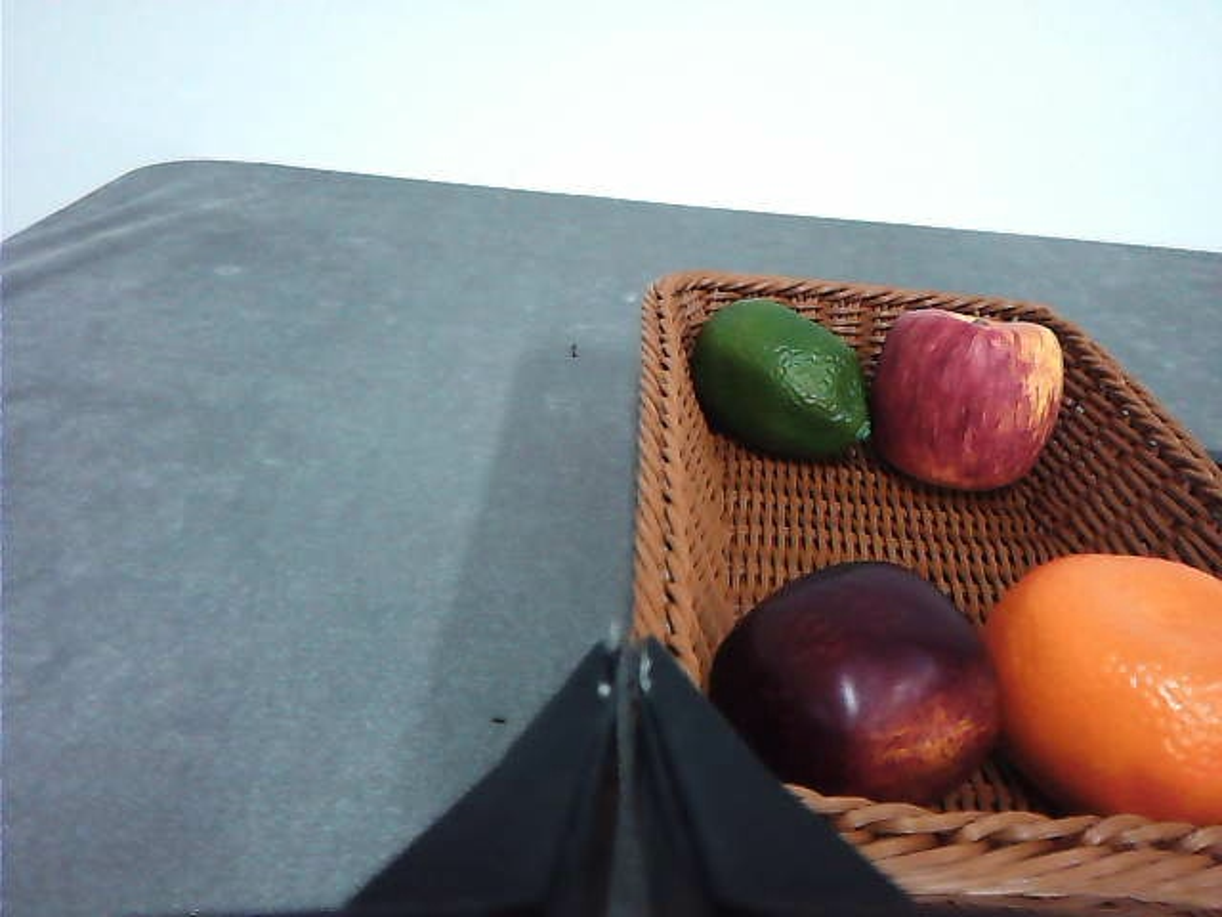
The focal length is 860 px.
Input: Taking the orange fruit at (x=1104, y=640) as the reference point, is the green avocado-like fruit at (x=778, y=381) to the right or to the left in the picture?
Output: left
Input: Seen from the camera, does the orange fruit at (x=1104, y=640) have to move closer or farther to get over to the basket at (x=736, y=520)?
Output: farther
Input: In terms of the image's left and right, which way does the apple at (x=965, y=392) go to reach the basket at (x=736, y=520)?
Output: left
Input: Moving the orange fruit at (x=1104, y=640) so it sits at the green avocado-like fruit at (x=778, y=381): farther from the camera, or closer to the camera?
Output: farther
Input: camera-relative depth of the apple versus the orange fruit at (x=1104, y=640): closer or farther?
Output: farther
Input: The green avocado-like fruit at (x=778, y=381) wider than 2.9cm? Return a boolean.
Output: true
